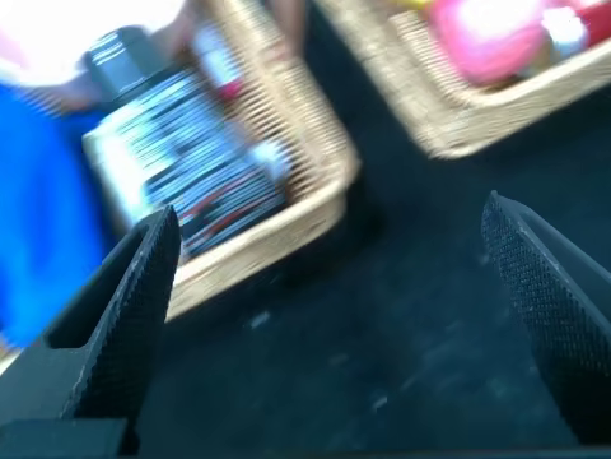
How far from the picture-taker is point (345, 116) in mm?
319

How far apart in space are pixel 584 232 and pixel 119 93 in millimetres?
312

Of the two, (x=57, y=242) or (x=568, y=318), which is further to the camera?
(x=57, y=242)

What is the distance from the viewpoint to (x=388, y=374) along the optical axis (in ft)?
0.852

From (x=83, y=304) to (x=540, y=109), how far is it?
0.324m

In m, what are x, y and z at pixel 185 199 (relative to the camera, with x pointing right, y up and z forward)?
(-0.066, 0.016, 0.225)

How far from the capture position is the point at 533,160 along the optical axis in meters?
0.306

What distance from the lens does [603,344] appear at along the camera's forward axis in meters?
0.071

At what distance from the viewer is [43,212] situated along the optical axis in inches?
7.71

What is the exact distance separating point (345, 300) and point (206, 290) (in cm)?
9.1

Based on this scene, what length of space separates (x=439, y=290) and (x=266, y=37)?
0.198 m

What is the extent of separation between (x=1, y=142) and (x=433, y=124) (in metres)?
0.261

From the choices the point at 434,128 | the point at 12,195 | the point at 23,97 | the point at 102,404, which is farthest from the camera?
the point at 434,128

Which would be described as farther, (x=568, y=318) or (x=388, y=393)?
(x=388, y=393)

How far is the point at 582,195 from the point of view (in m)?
0.297

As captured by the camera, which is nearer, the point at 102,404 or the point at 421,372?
the point at 102,404

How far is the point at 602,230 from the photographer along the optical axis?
288 millimetres

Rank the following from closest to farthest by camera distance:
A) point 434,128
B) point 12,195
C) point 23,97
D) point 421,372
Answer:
point 12,195 → point 23,97 → point 421,372 → point 434,128

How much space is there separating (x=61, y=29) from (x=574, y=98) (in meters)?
0.392

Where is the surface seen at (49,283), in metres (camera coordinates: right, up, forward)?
(-0.121, -0.026, 0.191)

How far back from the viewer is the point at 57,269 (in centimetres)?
19.2

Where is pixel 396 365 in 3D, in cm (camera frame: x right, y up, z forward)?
(5.8, -8.6, 26.1)

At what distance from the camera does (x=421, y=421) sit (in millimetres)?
251
